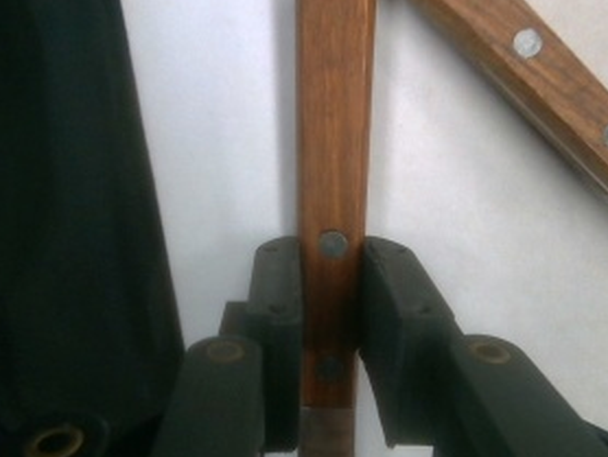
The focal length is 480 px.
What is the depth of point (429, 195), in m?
0.113
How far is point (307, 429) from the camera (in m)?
0.095
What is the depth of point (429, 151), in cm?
11.2
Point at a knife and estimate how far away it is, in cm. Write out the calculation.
Location: (333, 145)
Endpoints: (300, 242), (361, 242)
Size in the image = 361 - 300 = 61 px
True size ≈ 1.1 cm
Distance = focal length × true size / size in the image = 480 × 1.1 / 61 = 8.7 cm
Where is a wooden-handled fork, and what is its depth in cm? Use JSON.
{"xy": [578, 101], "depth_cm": 9.9}
